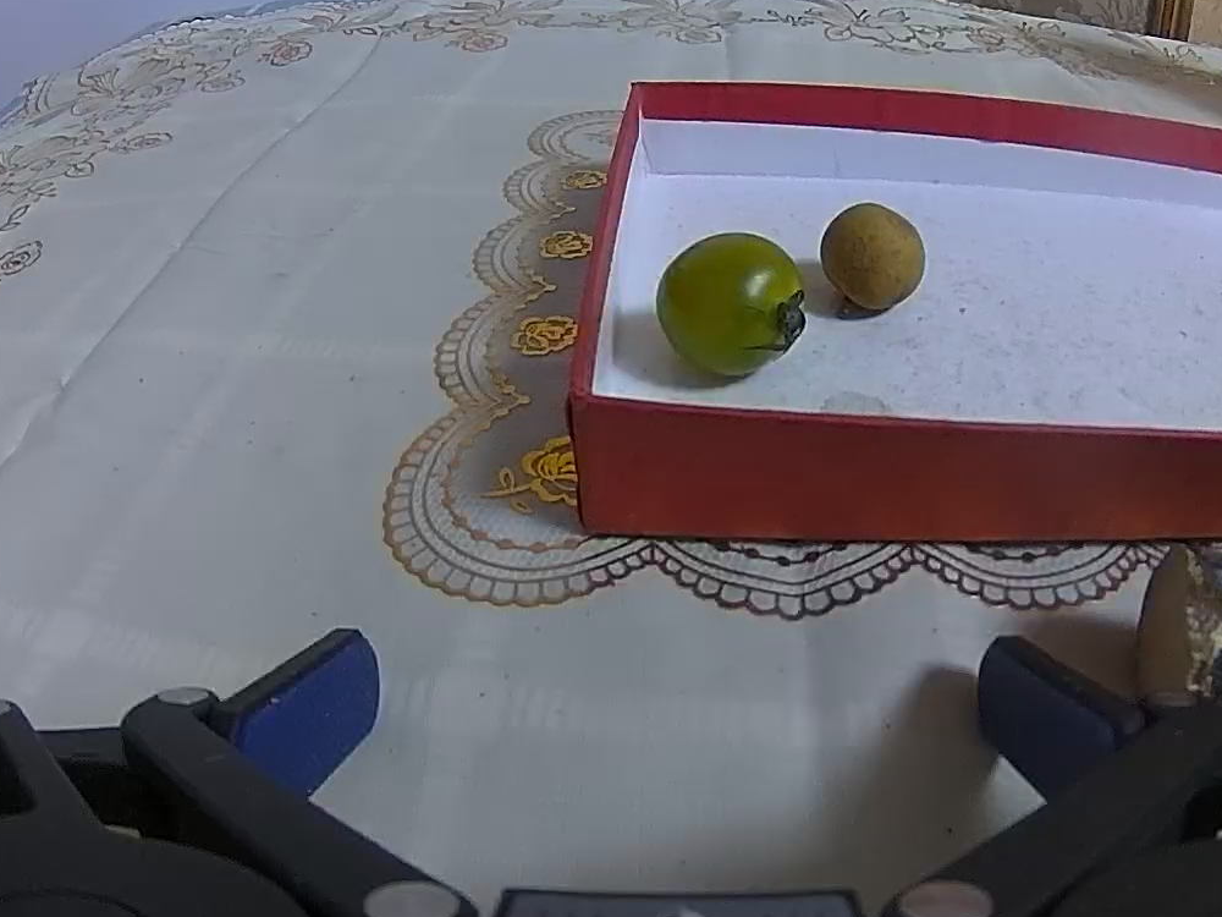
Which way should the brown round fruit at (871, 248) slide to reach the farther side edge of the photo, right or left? left
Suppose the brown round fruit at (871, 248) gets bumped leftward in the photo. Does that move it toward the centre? yes
